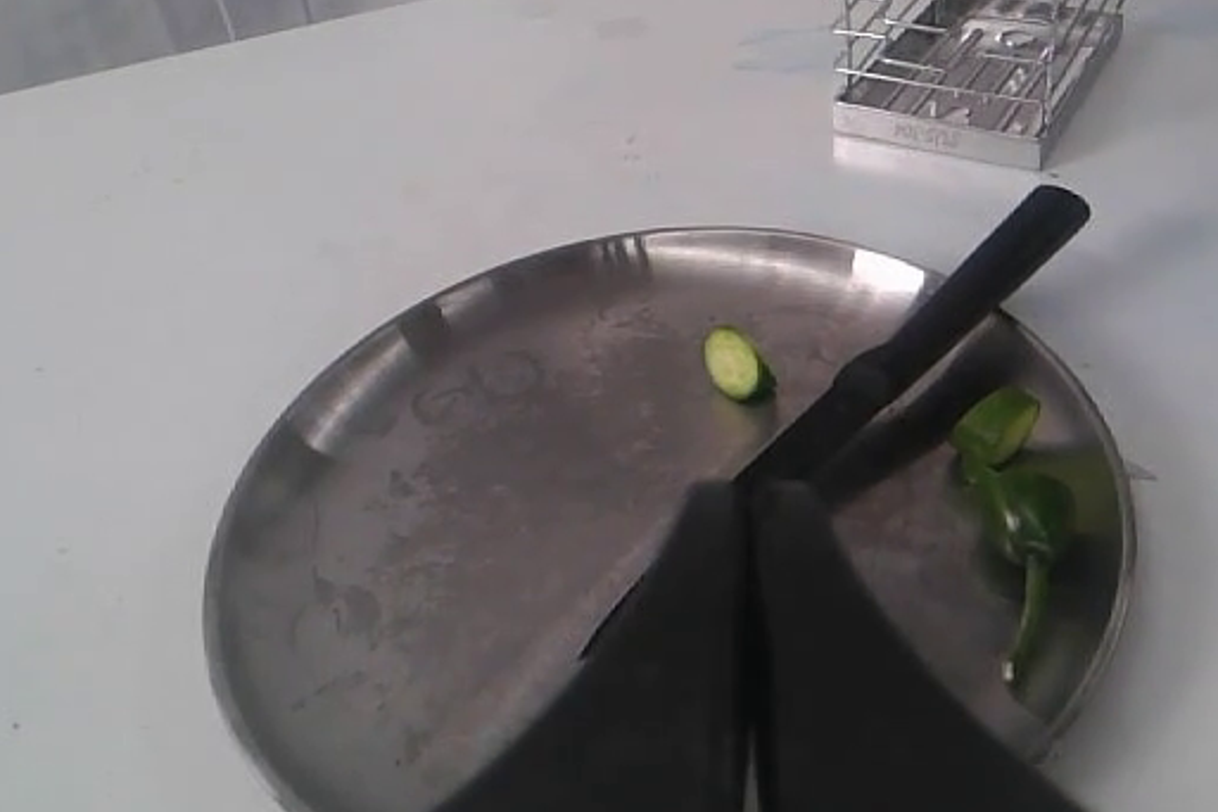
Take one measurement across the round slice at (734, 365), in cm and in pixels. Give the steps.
Real span ≈ 2.7 cm
Edges: (706, 337), (765, 396)
Apparent span = sqrt((765 - 706)^2 + (396 - 337)^2) = 83 px
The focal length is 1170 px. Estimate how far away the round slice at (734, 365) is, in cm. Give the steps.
Depth = focal length * real span / apparent span = 1170 * 2.7 / 83 = 38.1 cm
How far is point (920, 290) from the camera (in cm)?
40.1
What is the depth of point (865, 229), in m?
0.46
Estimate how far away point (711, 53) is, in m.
0.63
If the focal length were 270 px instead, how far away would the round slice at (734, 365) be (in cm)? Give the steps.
Depth = focal length * real span / apparent span = 270 * 2.7 / 83 = 8.8 cm
